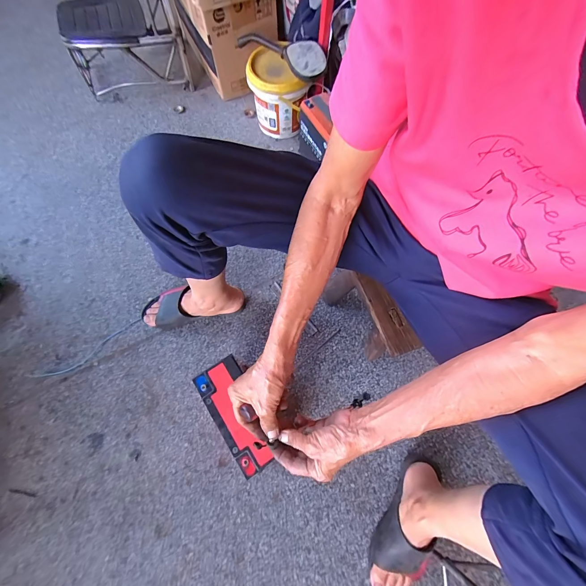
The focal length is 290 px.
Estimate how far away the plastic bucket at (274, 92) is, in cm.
82.7
